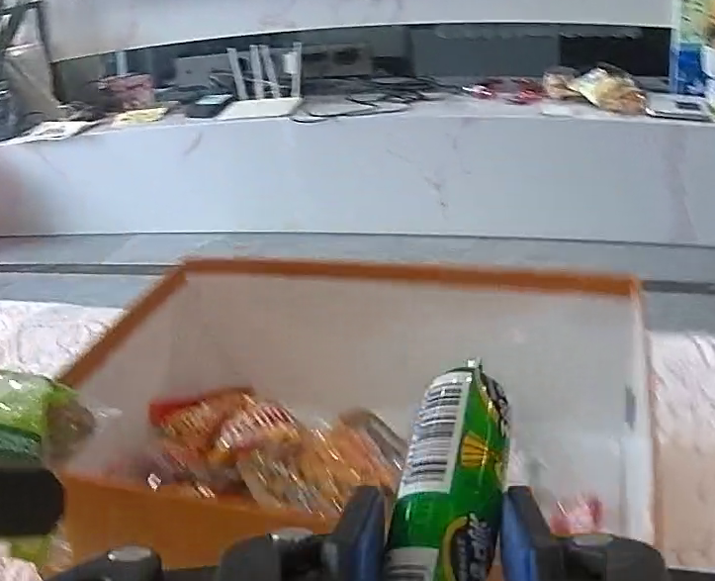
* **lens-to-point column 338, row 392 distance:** 0.50 m
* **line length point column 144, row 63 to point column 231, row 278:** 1.84 m
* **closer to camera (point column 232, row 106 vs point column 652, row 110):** Point column 652, row 110
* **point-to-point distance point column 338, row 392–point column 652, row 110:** 1.39 m
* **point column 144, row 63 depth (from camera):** 2.10 m
